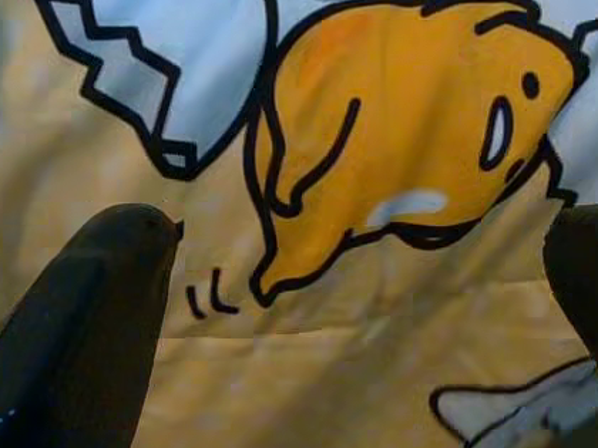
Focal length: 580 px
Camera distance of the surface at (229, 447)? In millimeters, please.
341 millimeters
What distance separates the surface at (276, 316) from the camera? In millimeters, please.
286 millimeters
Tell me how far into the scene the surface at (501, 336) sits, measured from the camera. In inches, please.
12.1 inches
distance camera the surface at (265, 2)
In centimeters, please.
25.2 centimeters
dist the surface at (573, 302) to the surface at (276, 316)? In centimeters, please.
19.9 centimeters
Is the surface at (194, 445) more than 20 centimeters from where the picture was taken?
yes
